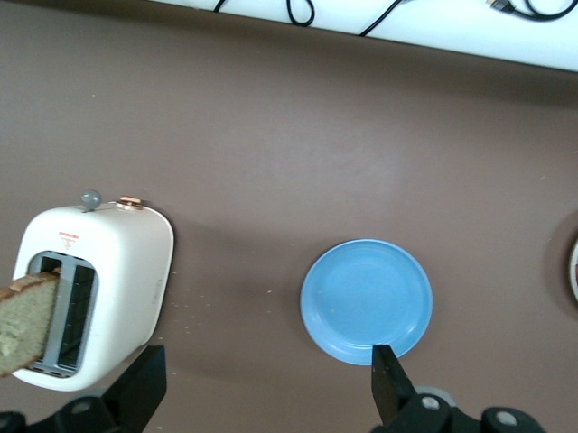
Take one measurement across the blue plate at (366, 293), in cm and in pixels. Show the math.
Physical span ≈ 19.9 cm
Edges: (303, 319), (428, 283)
Span in the image = √((428 - 303)² + (319 - 283)²) = 130 px
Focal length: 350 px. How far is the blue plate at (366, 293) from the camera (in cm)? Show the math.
Distance = focal length · physical span / span in the image = 350 · 19.9 / 130 = 53.6 cm
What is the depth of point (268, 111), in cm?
54.2
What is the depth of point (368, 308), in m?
0.552
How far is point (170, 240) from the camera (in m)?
0.540
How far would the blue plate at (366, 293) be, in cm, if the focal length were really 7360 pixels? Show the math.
Distance = focal length · physical span / span in the image = 7360 · 19.9 / 130 = 1126.6 cm
